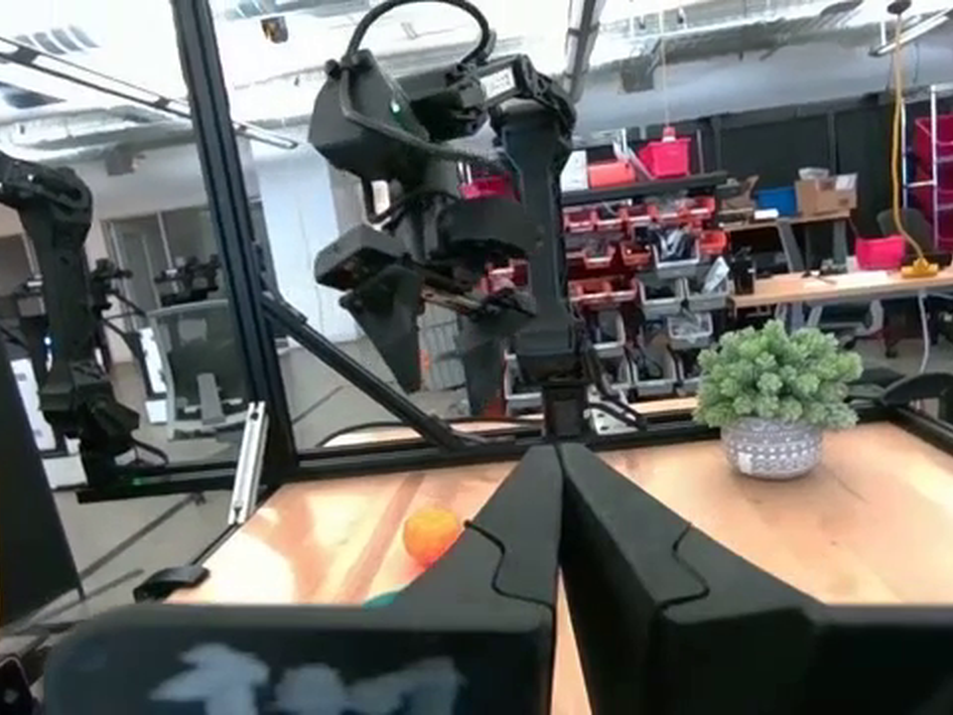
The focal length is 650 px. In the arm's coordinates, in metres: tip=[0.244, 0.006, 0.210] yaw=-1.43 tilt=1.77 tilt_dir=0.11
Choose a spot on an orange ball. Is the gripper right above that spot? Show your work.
Orange ball: at (433, 525)
Spot straight below the gripper: below the picture
Gap right in the picture ≈ -0.083 m
Gap up in the picture ≈ 0.403 m
Picture right, in the arm's axes = (cos(yaw), sin(yaw)) = (cos(-1.43), sin(-1.43)) = (0.140, -0.990)
Picture up, in the arm's axes = (-sin(yaw), cos(yaw)) = (0.990, 0.140)
Move = gap right × picture right + gap up × picture up = -0.083 × (0.140, -0.990) + 0.403 × (0.990, 0.140) = (0.387, 0.139) m
New position = tip + move = (0.244, 0.006) + (0.387, 0.139) = (0.631, 0.145) m
Length of the move = √(0.387² + 0.139²) = 0.411 m
Lined up (within 0.02 m)? 0.411 ≥ 0.02, so no
